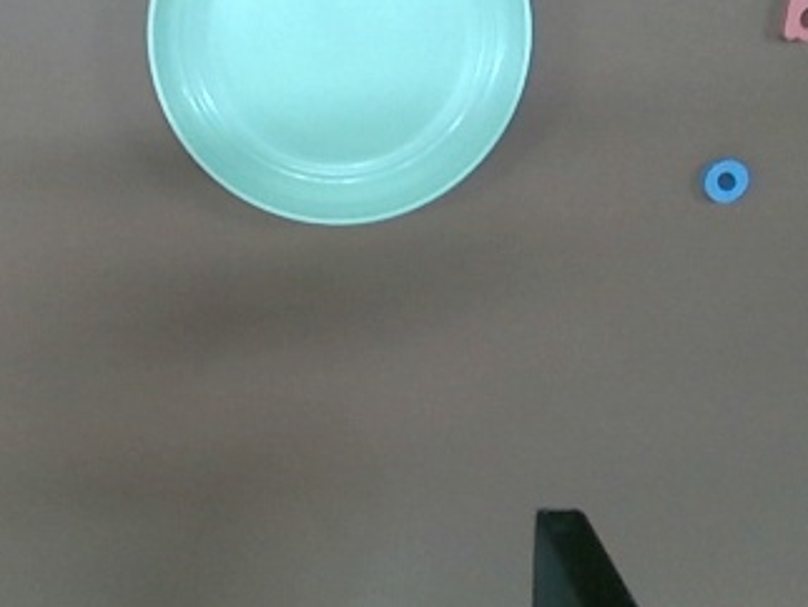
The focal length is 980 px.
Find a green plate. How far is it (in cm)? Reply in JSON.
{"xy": [340, 13], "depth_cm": 51.8}
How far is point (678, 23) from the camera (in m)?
0.532
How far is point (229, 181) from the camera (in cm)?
51.8
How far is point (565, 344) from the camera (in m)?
0.575
